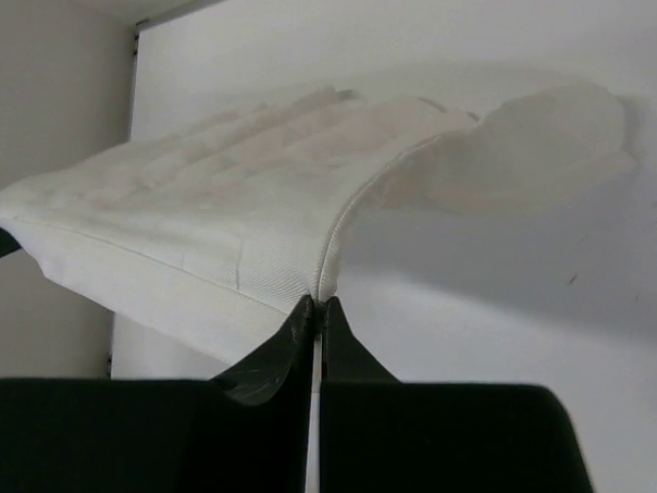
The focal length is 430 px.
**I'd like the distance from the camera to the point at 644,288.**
Depth: 32.6 centimeters.

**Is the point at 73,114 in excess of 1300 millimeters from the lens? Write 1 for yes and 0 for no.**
0

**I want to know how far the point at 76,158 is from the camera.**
I'd say 79.3 centimeters.

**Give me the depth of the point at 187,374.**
67.0 centimeters, roughly.

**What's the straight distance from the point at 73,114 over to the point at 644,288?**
88.8 centimeters

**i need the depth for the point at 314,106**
Around 48.9 centimeters.

